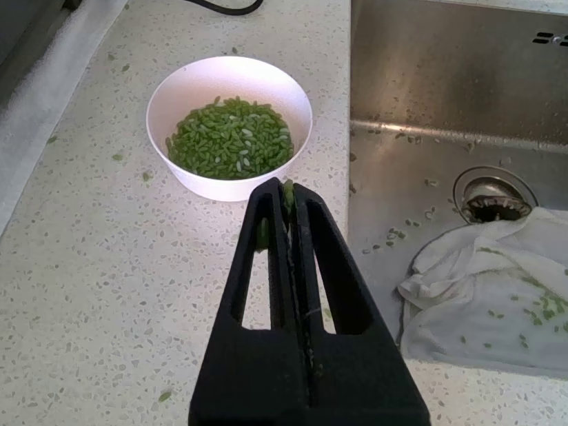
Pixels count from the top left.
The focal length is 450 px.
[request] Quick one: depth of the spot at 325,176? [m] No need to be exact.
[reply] 0.37
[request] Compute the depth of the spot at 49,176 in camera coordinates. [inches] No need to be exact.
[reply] 14
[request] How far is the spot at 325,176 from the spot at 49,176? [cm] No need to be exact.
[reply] 23
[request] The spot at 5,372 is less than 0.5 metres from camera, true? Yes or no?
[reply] yes
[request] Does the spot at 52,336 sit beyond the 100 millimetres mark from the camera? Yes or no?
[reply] yes
